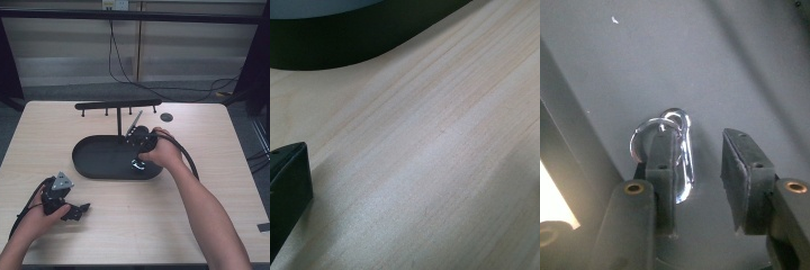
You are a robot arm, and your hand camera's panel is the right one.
what is distance of point <602, 181> to the camera
Give it in mm. No need to be exact. Format: JSON
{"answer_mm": 136}
How far is point <745, 75> away from point <577, 137>? Give it in mm. No need to be exact. Format: JSON
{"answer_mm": 99}
What distance is there between point <602, 181> and point <685, 200>? Give it in mm. No need to be exact. Format: JSON
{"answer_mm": 48}
Which is the more distant of point <773, 224> and point <745, 75>? Format: JSON
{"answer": "point <745, 75>"}
Please report the distance between the lens and point <685, 200>. Give it in mm. No need to be exact. Format: JSON
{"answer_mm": 138}
Point <773, 224> and point <757, 70>: distance? Give it in mm. No need to be exact. Format: JSON
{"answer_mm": 90}
From the camera, how far is point <757, 70>? Give it in mm. No need to be exact. Format: JSON
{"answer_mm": 135}
